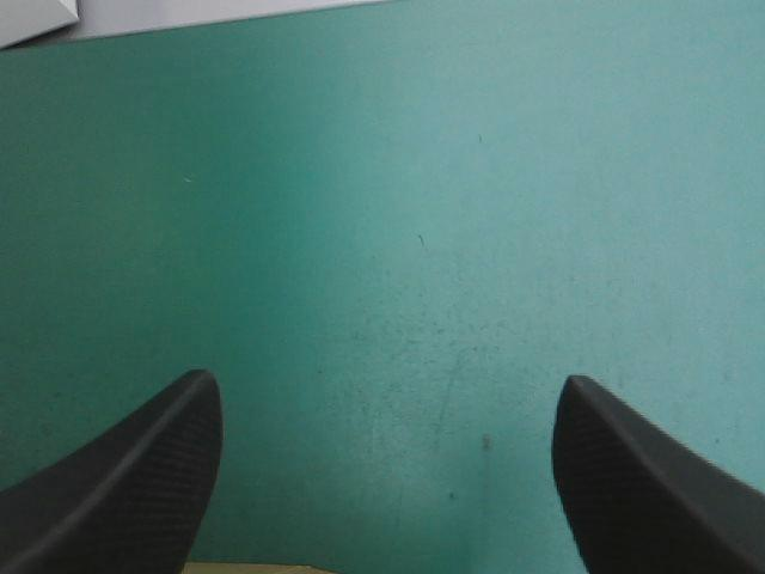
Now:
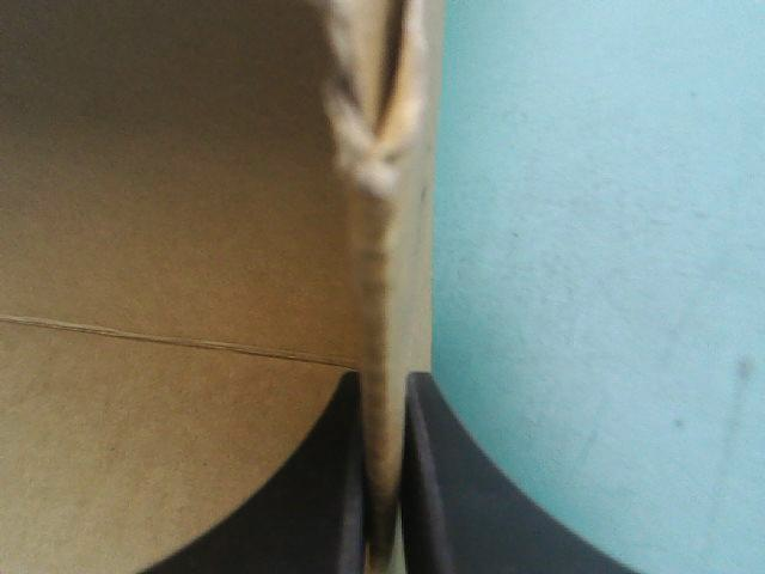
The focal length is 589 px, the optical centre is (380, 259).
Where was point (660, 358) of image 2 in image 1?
[431, 448]
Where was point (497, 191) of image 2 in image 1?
[301, 339]
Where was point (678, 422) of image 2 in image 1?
[450, 494]
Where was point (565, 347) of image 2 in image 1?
[368, 454]
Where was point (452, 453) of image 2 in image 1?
on the gripper
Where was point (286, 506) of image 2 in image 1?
on the gripper
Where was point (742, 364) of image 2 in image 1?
[485, 439]
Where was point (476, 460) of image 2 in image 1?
on the gripper
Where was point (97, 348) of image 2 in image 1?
out of view
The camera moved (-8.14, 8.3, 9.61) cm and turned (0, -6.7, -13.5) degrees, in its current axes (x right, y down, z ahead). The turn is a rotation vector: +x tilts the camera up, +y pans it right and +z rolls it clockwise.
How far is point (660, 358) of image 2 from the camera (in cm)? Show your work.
Match in image 1: (431, 448)
Lens distortion: small
With the camera's turn undone = (431, 448) rotated by (0, 6.7, 13.5) degrees = (454, 465)
Parallax in x = 454 - 660 = -206 px
Pixels from centre = 454 - 380 = 74 px
Depth = (focal length * move right - pixels from centre * move ahead) / parallax = (589 * (-8.14) - 74 * 9.61) / (-206) = (-4794.46 - 711.14) / (-206) = -5505.6 / (-206) = 26.7 cm
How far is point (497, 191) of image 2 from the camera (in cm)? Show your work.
Match in image 1: (301, 339)
Lens distortion: small
With the camera's turn undone = (301, 339) rotated by (0, 6.7, 13.5) degrees = (353, 326)
Parallax in x = 353 - 497 = -144 px
Pixels from centre = 353 - 380 = -27 px
Depth = (focal length * move right - pixels from centre * move ahead) / parallax = (589 * (-8.14) - (-27) * 9.61) / (-144) = (-4794.46 - (-259.47)) / (-144) = -4534.99 / (-144) = 31.5 cm
